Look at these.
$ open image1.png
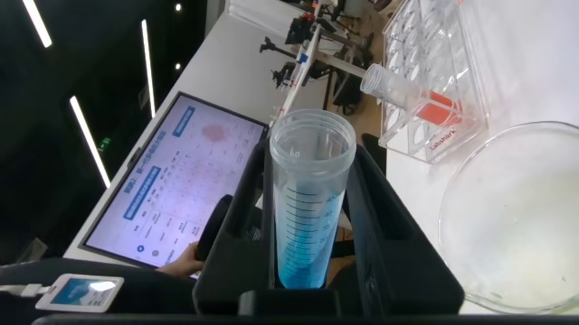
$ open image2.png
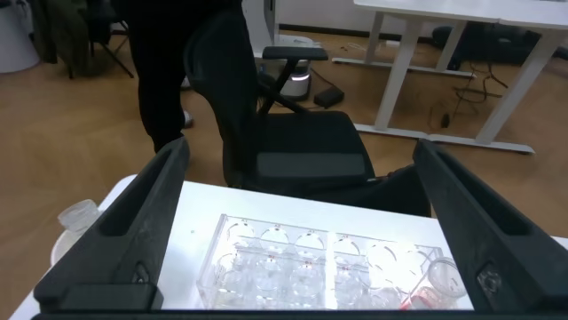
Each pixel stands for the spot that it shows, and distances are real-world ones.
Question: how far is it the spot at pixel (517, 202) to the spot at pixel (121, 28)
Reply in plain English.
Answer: It's about 3.2 m.

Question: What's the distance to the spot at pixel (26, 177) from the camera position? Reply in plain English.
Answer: I'd say 1.4 m.

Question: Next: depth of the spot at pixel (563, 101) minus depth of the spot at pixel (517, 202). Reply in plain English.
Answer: by 0.7 m

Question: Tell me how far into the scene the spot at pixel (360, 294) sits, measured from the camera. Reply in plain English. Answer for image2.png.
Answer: The spot at pixel (360, 294) sits about 0.3 m away.

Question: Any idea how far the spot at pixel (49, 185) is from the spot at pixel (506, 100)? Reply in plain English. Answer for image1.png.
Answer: approx 4.5 m

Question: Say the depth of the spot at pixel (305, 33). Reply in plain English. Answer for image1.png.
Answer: Around 2.8 m.

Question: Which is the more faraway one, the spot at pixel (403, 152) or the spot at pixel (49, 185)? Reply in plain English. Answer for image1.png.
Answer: The more distant is the spot at pixel (49, 185).

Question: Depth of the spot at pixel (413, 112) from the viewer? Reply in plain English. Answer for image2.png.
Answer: The camera is 1.9 m from the spot at pixel (413, 112).

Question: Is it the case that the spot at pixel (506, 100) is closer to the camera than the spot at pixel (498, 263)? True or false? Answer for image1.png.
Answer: false

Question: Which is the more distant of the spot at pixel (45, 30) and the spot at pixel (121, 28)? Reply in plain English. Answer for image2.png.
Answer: Probably the spot at pixel (121, 28).

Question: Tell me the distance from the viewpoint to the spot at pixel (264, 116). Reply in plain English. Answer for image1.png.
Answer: Its depth is about 3.8 m.

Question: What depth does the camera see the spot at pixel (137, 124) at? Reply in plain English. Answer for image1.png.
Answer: The depth is 4.7 m.

